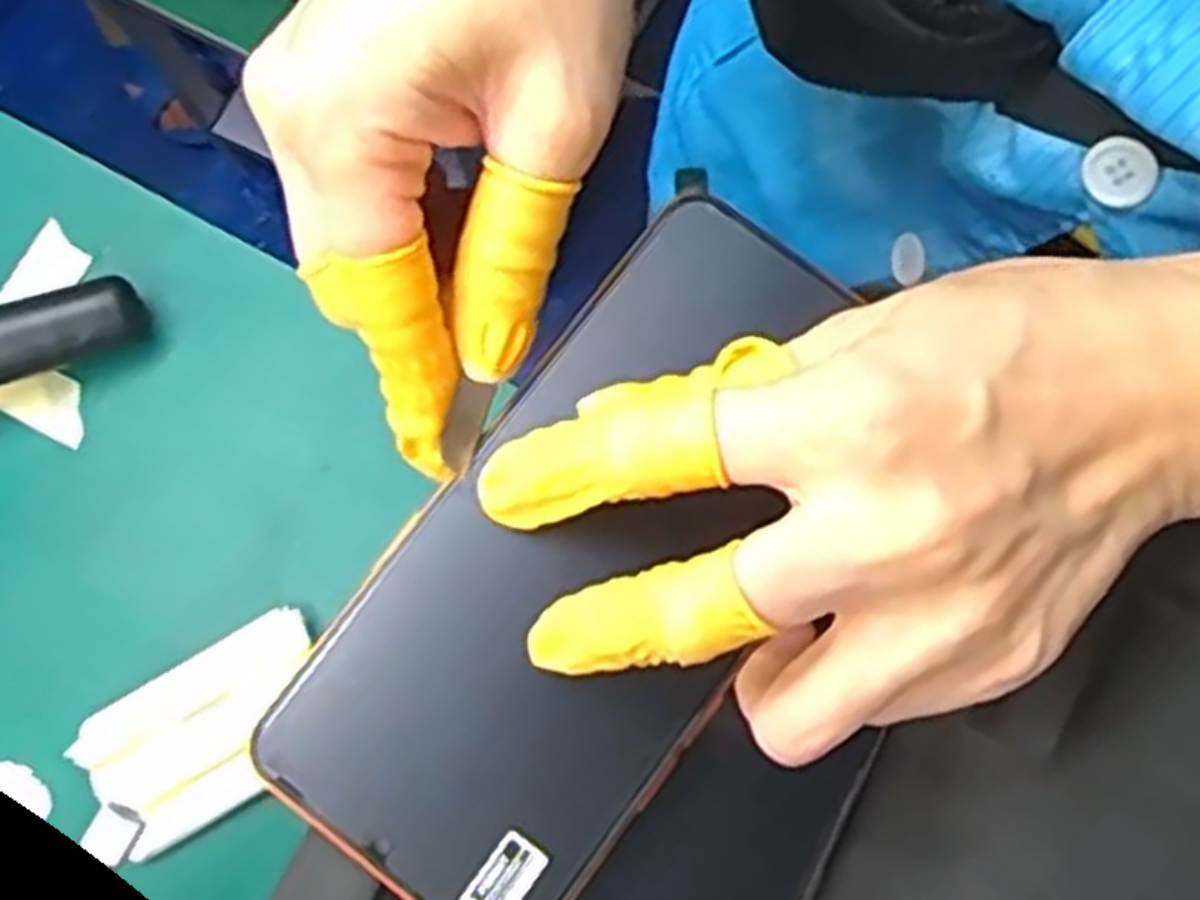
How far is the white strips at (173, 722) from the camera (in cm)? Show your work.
Opposite edges: (64, 755), (303, 617)
Real span ≈ 10.1 cm
Span in the image = sqrt((303 - 64)^2 + (755 - 617)^2) = 276 px
Focal length ≈ 1190 px
Depth = focal length * real span / span in the image = 1190 * 10.1 / 276 = 43.5 cm
